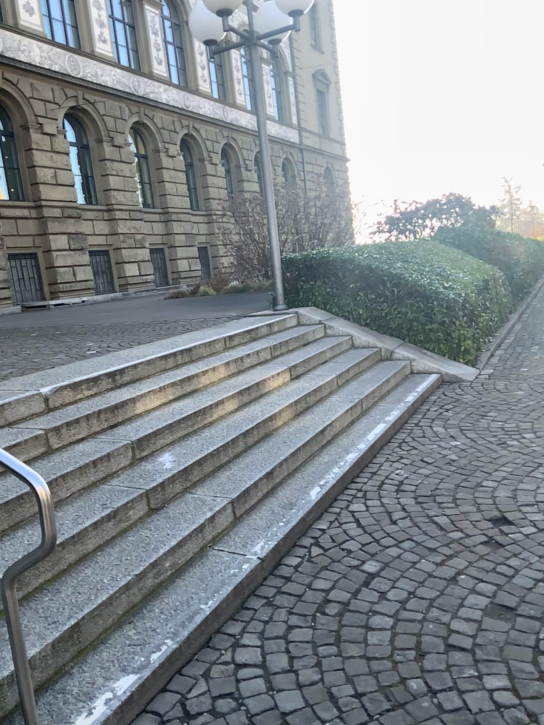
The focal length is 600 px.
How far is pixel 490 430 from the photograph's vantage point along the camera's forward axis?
187 inches

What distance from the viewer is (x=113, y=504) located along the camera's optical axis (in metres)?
3.07

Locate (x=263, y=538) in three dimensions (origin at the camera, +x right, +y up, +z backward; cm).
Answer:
(-4, -95, -312)

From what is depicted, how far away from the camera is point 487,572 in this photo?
2.81 metres

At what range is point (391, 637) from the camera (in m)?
2.39

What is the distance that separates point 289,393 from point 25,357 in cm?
212

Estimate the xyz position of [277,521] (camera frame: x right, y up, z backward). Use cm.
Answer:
(4, -92, -332)

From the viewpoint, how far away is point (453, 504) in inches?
140

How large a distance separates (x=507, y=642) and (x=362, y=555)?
89 cm

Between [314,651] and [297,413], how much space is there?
2.59 meters

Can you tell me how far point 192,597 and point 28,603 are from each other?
2.22 feet

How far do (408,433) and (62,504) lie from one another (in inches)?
112

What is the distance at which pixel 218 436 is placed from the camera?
4.07 meters

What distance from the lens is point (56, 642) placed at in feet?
7.26

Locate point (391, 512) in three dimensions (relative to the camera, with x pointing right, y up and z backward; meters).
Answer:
(0.70, -0.93, -3.51)

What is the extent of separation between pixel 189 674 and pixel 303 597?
65cm

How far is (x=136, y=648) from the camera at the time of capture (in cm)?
231

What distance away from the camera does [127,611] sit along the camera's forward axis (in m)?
2.54
